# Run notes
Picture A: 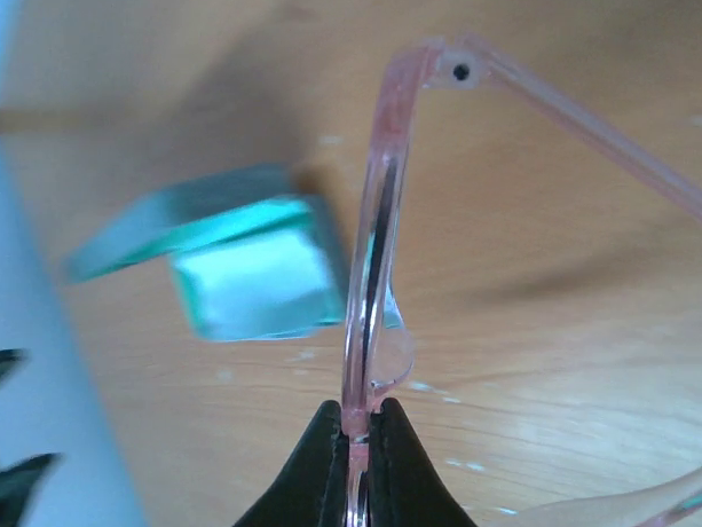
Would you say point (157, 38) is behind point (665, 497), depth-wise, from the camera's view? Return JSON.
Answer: {"answer": true}
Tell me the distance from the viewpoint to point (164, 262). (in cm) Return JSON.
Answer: {"answer_cm": 36.1}
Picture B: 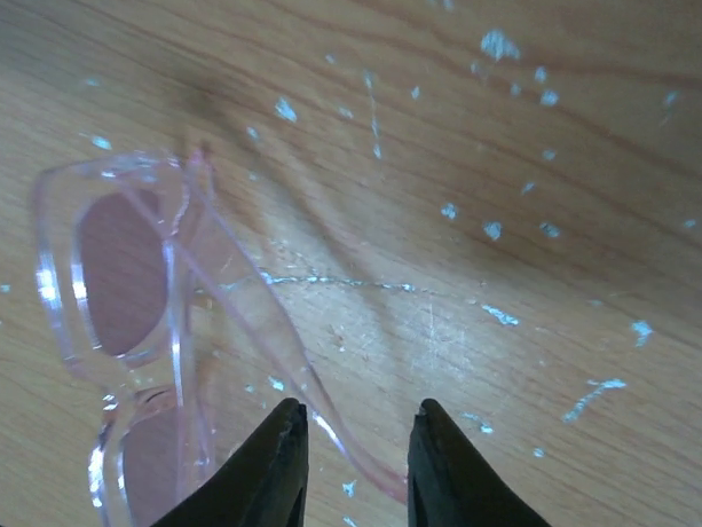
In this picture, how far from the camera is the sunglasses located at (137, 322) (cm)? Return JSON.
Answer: {"answer_cm": 17.0}
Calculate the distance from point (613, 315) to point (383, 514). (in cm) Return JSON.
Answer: {"answer_cm": 10.9}
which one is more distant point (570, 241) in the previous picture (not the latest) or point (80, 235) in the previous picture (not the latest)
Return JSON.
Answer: {"answer": "point (80, 235) in the previous picture (not the latest)"}
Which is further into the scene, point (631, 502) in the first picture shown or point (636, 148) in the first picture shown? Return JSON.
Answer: {"answer": "point (631, 502) in the first picture shown"}
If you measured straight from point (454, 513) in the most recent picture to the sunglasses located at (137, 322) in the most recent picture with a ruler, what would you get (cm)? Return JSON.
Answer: {"answer_cm": 14.8}
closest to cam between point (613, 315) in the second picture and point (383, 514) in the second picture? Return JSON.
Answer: {"answer": "point (613, 315) in the second picture"}
